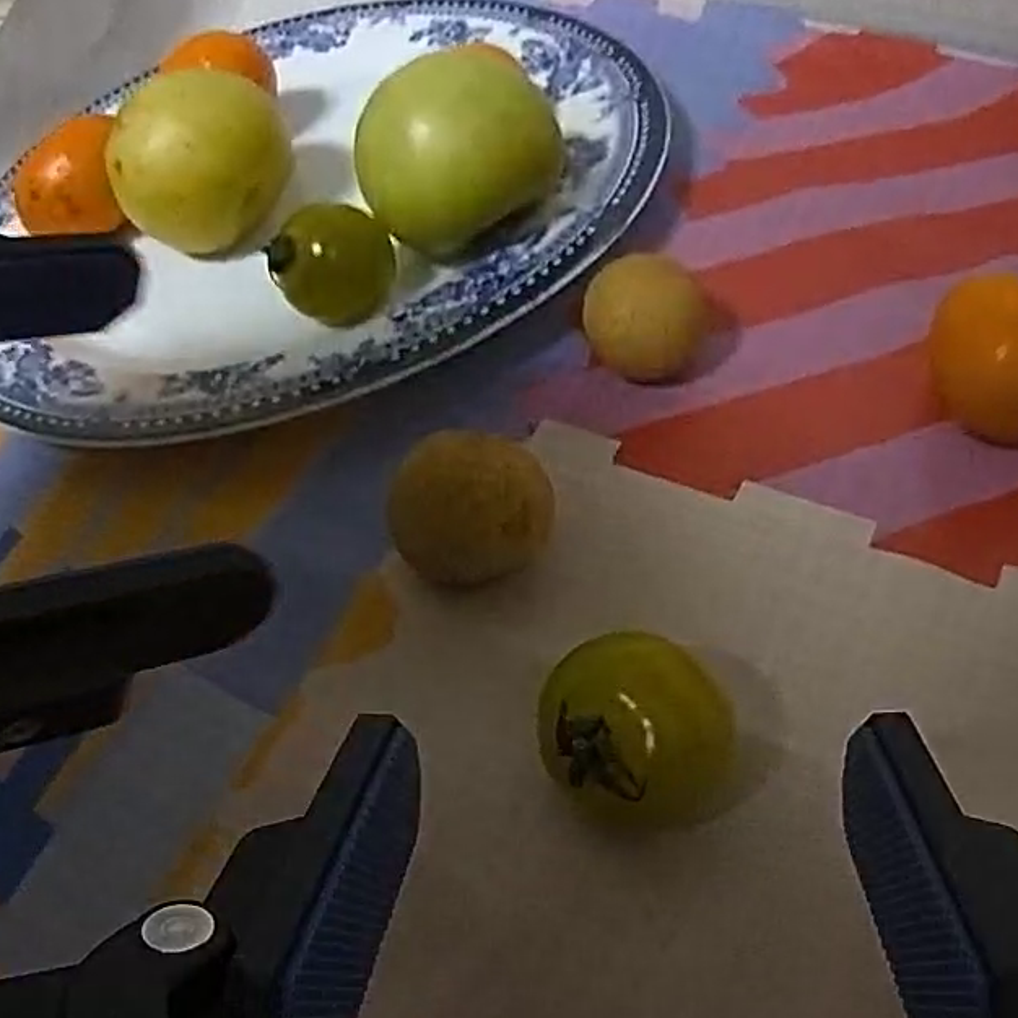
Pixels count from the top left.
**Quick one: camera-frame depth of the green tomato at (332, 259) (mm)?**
212 millimetres

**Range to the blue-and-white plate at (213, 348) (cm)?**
22.1 centimetres

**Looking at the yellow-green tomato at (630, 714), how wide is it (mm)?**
27 millimetres

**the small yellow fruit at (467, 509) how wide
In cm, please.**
3.0 centimetres

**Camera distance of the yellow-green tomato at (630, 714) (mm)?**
133 millimetres

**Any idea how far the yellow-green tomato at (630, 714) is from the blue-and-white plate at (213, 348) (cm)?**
14.5 centimetres

